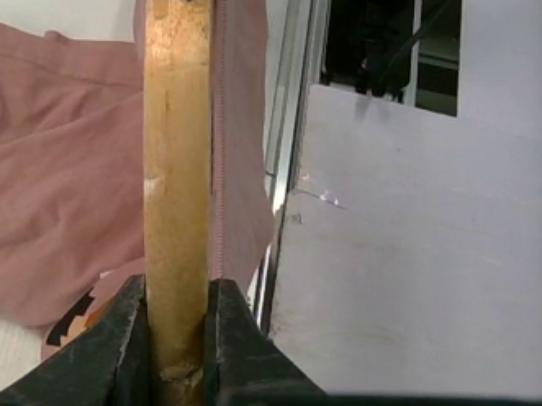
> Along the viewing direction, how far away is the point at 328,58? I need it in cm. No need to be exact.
Around 52cm.
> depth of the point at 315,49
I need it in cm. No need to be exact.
Around 52cm.
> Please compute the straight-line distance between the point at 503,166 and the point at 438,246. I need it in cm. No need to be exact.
Around 9cm.
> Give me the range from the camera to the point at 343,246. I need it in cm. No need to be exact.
Around 47cm.
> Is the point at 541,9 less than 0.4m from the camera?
No.
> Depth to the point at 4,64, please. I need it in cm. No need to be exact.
Around 43cm.
